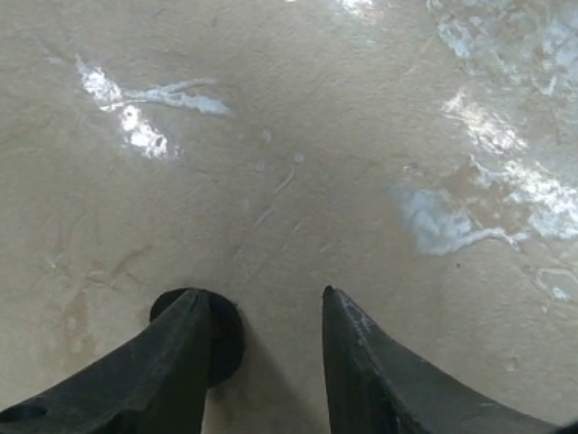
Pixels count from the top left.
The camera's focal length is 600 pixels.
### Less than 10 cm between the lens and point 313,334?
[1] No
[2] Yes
[1]

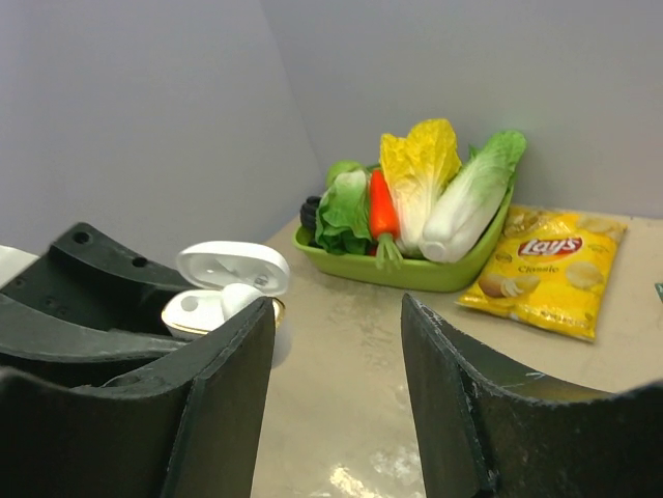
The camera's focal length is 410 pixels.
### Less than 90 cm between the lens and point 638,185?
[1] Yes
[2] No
[1]

